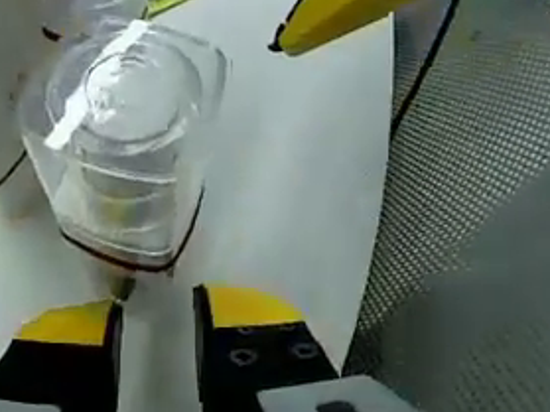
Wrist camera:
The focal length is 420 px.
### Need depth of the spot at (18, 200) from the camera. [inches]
The camera sees the spot at (18, 200) at a depth of 5.8in.

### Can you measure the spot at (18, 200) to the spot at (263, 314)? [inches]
A straight line from the spot at (18, 200) to the spot at (263, 314) would be 4.5in long.

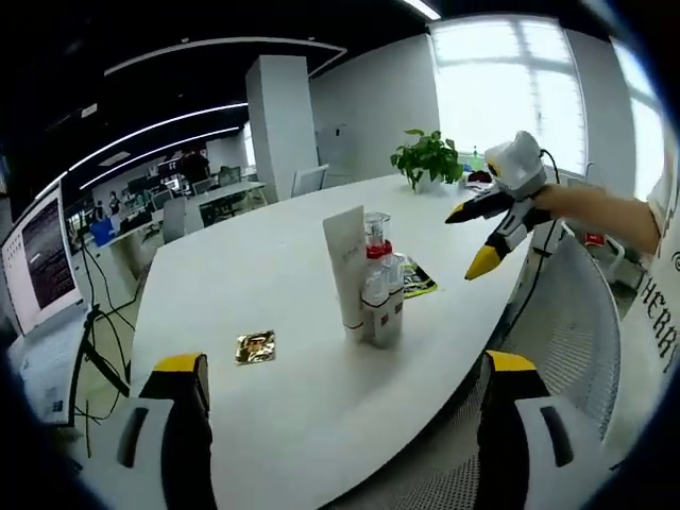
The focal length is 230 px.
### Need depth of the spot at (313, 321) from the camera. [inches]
The camera sees the spot at (313, 321) at a depth of 14.1in.

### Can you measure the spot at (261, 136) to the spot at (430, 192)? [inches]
A straight line from the spot at (261, 136) to the spot at (430, 192) would be 97.1in long.

